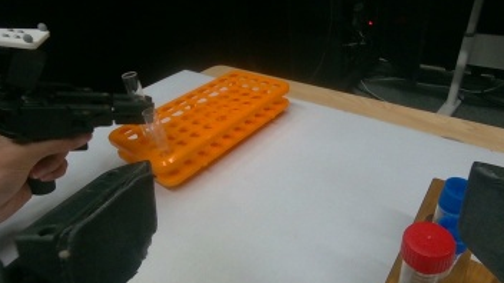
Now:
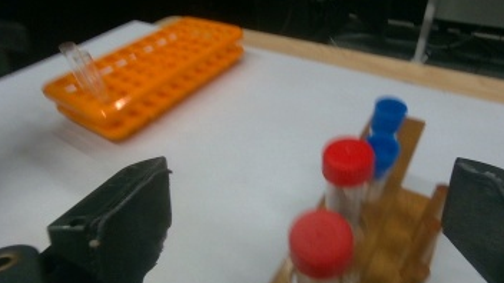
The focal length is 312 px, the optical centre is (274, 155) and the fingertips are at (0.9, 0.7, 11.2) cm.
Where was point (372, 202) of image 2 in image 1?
[443, 279]
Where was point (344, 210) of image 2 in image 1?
out of view
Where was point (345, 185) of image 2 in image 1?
[429, 272]
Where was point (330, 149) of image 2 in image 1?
[409, 232]
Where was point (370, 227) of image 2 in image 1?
out of view
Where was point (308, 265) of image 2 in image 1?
out of view
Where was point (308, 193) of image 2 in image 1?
[361, 252]
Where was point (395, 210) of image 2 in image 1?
out of view
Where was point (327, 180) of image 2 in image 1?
[407, 263]
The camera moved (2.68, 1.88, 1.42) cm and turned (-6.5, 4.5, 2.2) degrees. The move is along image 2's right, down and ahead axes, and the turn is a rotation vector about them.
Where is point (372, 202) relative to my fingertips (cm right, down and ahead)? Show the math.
Match in image 1: (443, 279)
Lens distortion: small
Without the rotation = (443, 279) rotated by (6.5, -4.5, -2.2) degrees = (411, 230)
Shift in x = 411 - 372 = 39 px
Pixels from centre = 411 - 274 = 137 px
Depth = (focal length * move right - pixels from centre * move ahead) / shift = (312 * 2.68 - 137 * 1.42) / 39 = (836.16 - 194.54) / 39 = 641.62 / 39 = 16.5 cm
Right of the camera = (x - centre x) * depth / focal length = (372 - 274) * 16.5 / 312 = 5.2 cm
Down from the camera = (y - centre y) * depth / focal length = (202 - 155) * 16.5 / 312 = 2.5 cm
From the fingertips = (right, down, depth) - fingertips = (5.2, 2.5, 16.5) - (0.9, 0.7, 11.2) = (4.3, 1.8, 5.3) cm
Between the fingers? no
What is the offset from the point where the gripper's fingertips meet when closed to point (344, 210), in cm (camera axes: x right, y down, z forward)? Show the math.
Match in image 1: out of view, so can't triangulate
Estimated depth ≈ 13.8 cm
Right of the camera = (x - centre x) * depth / focal length = (344 - 274) * 13.8 / 312 = 3.1 cm
Down from the camera = (y - centre y) * depth / focal length = (210 - 155) * 13.8 / 312 = 2.4 cm
From the fingertips = (right, down, depth) - fingertips = (3.1, 2.4, 13.8) - (0.9, 0.7, 11.2) = (2.2, 1.7, 2.6) cm
Between the fingers? no
